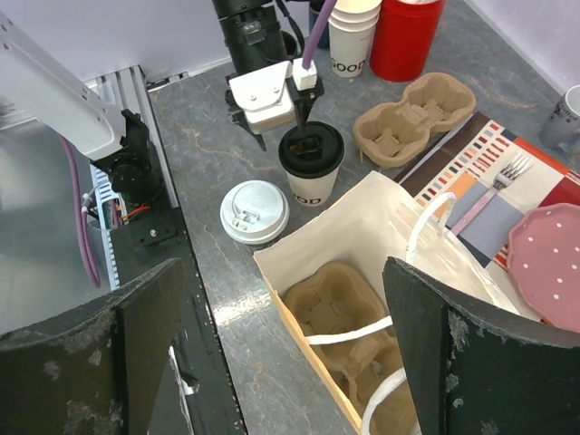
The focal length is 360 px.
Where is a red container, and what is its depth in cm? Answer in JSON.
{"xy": [405, 26], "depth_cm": 57.3}
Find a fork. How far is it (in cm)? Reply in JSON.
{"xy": [514, 169], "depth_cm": 56.8}
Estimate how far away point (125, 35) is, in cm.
67.7
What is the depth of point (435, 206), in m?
0.191
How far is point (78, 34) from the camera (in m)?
0.644
